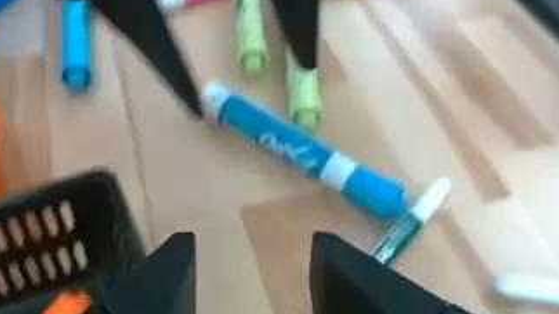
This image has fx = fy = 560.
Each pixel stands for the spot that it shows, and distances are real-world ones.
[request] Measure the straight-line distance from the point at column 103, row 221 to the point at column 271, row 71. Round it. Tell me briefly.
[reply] It's about 6in.
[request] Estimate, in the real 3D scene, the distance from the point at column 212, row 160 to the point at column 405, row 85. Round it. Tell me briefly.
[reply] roughly 5in
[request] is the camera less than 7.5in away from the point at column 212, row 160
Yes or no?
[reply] No.
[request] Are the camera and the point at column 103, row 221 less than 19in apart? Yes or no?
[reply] Yes.
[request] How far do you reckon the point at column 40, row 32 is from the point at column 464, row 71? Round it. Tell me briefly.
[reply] About 11in apart.
